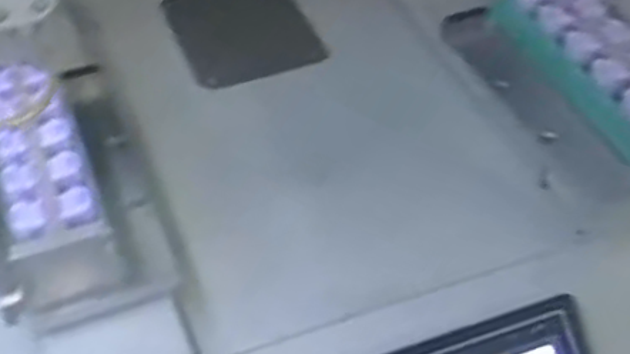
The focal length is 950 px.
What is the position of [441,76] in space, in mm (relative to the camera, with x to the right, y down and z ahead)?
(96, -76, 724)

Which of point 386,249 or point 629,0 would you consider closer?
point 386,249

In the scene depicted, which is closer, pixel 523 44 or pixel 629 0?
pixel 523 44

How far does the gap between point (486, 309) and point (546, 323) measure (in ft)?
0.12

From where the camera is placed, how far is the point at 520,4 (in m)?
0.69

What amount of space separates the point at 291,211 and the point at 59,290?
0.18m

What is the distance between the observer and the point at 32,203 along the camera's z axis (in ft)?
1.75

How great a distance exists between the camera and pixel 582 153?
0.62m

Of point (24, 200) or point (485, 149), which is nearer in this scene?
point (24, 200)

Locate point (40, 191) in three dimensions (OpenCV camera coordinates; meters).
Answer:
(-0.157, 0.009, 0.539)

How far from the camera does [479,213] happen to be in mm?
650

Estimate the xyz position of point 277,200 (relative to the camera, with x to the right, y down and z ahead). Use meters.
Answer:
(-0.026, 0.016, 0.662)

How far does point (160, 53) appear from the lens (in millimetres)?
765

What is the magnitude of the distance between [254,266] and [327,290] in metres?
0.05

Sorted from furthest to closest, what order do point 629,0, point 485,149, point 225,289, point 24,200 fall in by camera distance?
point 629,0 > point 485,149 > point 225,289 > point 24,200

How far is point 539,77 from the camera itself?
662 mm

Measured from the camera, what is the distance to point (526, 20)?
684 millimetres

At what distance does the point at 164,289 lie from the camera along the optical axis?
55.2 cm

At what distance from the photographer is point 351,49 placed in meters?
0.78

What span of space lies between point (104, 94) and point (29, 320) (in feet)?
0.68

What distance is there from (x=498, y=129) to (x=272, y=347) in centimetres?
23.5

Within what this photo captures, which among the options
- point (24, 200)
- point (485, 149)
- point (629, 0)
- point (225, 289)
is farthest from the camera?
point (629, 0)

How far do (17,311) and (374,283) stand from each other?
0.22m
